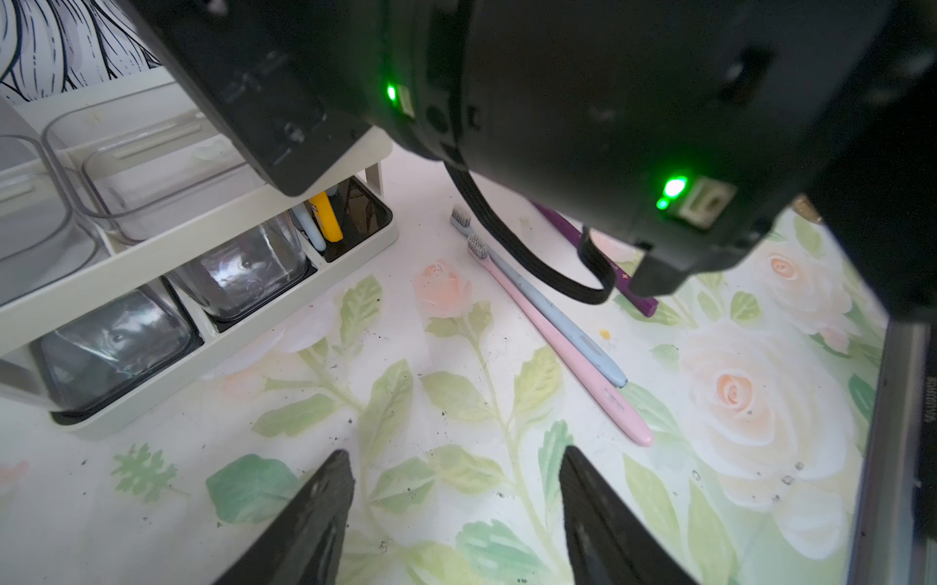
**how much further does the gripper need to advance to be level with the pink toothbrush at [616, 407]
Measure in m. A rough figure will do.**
0.10

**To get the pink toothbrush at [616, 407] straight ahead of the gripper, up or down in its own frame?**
down

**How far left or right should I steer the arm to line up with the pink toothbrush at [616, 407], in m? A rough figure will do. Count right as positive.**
+0.10

